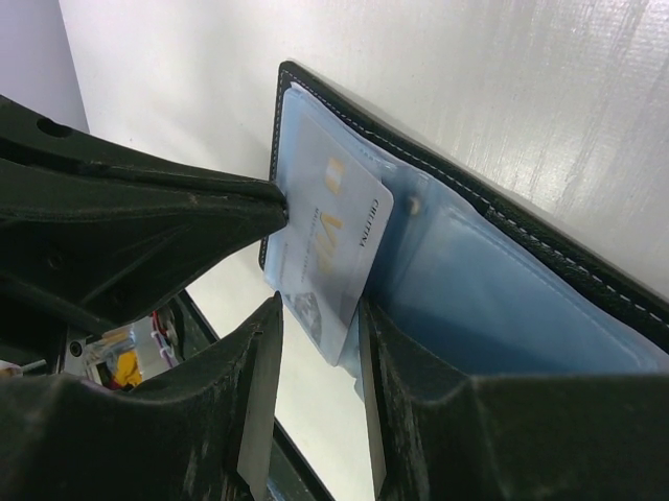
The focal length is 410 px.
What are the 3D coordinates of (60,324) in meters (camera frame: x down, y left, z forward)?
(0.027, 0.103, 0.151)

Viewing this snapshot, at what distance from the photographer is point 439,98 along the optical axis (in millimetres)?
106

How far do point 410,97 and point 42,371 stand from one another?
15.4 cm

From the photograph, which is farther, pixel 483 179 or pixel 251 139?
pixel 251 139

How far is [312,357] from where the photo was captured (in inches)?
8.15

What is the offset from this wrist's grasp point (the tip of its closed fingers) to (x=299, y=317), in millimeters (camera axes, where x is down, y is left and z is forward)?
(9, 11, 34)

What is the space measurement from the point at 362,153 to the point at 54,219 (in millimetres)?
91

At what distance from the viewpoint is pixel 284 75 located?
15.2 centimetres

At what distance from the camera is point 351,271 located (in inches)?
5.51

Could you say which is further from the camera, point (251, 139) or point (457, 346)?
point (251, 139)

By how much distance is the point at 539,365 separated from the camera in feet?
0.315

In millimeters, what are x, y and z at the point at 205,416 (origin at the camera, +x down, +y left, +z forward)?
(25, 20, 62)

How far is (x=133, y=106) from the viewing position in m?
0.355

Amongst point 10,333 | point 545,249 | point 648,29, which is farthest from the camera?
point 10,333

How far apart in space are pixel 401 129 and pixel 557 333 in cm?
6.8

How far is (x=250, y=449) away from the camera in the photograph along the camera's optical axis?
0.301 ft

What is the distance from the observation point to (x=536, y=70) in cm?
8.5

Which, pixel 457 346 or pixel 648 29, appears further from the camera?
pixel 457 346

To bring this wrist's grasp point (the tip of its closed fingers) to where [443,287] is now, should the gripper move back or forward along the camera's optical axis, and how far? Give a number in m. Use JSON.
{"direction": "back", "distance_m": 0.036}

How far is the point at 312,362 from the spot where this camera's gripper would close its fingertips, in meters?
0.070

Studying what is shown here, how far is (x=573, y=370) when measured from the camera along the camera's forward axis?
0.090m

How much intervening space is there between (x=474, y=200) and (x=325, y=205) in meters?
0.056

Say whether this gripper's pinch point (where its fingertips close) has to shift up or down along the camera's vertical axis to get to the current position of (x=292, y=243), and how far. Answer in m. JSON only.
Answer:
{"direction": "up", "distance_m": 0.023}

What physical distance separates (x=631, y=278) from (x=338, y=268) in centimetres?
8.8

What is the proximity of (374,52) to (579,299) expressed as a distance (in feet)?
0.283

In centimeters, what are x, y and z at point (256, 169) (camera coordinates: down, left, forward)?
(-4.0, 3.9, 19.9)

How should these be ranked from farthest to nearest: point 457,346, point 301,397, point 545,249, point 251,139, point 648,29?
point 301,397
point 251,139
point 457,346
point 545,249
point 648,29
